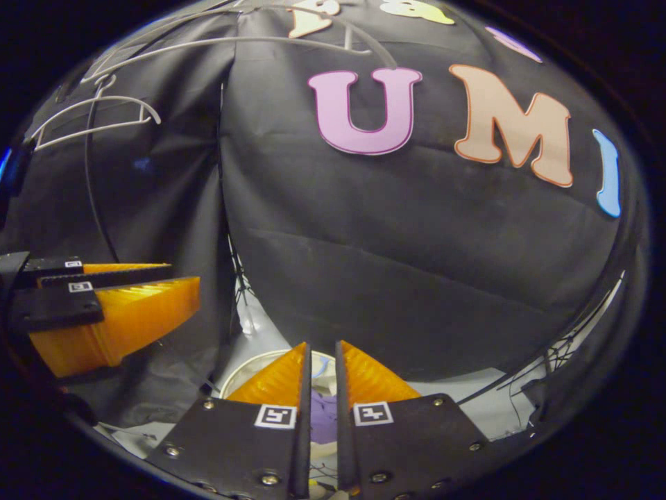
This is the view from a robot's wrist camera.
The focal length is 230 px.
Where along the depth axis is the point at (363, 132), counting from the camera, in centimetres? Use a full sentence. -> From the lens, the point at (363, 132) is about 46.1 cm away.
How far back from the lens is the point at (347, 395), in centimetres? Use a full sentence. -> In this image, the depth of the point at (347, 395) is roughly 7.3 cm.
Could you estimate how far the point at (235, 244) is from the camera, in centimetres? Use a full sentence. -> The distance from the camera to the point at (235, 244) is 77.6 cm.
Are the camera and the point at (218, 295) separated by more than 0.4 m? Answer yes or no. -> yes
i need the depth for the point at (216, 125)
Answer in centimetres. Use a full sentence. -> Seen from the camera, the point at (216, 125) lies at a depth of 56.7 cm.
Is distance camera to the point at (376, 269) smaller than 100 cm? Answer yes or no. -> yes
